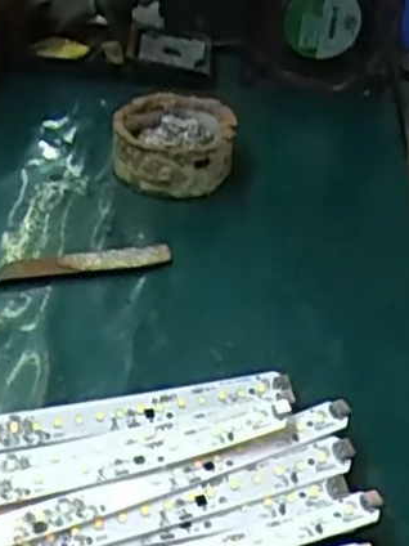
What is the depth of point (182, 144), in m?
0.553
